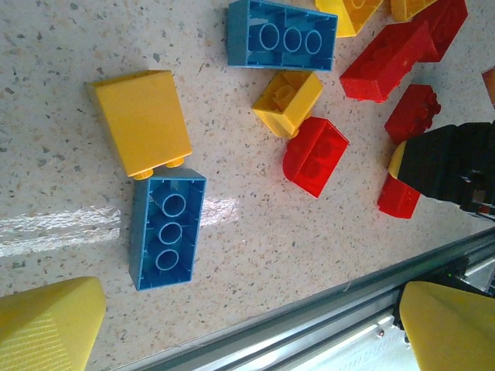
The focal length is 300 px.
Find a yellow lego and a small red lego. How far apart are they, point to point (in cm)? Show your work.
Yellow lego: at (140, 110), depth ~ 12.4 cm
Small red lego: at (313, 154), depth ~ 20.5 cm
Offset in the image plane ~ 9.0 cm
Depth offset = 20.5 - 12.4 = 8.1 cm
Straight-line distance = sqrt(offset in the image plane**2 + depth offset**2) = sqrt(9.0**2 + 8.1**2) = 12.1 cm
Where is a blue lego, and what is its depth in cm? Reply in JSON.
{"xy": [271, 35], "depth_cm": 15.9}
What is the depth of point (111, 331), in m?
0.185
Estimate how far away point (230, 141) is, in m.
0.189
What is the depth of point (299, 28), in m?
0.173
